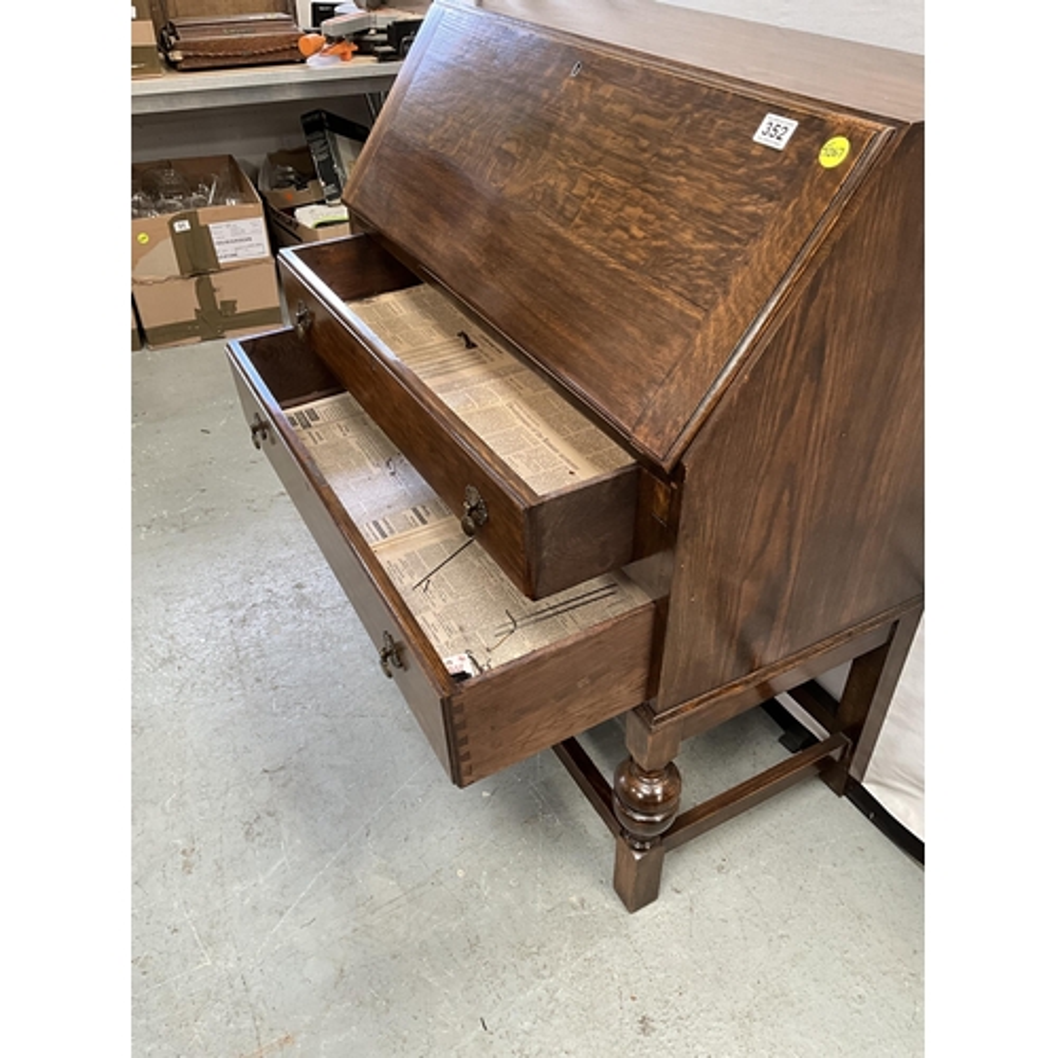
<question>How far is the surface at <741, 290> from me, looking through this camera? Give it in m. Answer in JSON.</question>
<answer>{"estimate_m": 1.23}</answer>
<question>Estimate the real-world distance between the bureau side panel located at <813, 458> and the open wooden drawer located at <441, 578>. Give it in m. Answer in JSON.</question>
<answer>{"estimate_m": 0.47}</answer>
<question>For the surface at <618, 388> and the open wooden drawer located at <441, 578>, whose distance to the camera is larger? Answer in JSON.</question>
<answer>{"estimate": "open wooden drawer located at <441, 578>"}</answer>
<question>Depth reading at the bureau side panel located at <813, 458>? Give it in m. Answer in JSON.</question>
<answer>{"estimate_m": 1.32}</answer>
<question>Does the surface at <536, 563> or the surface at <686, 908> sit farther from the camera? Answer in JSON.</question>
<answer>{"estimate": "surface at <686, 908>"}</answer>
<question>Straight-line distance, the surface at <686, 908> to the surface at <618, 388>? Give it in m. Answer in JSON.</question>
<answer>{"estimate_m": 0.83}</answer>
